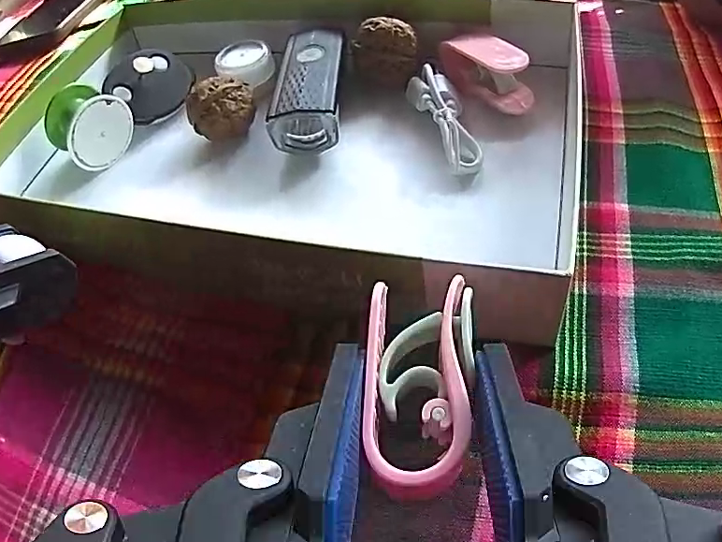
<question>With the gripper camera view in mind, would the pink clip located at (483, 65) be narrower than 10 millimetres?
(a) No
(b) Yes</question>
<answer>a</answer>
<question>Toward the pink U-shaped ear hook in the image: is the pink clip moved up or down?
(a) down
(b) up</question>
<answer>a</answer>
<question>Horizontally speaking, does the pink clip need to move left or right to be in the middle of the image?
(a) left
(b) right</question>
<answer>a</answer>
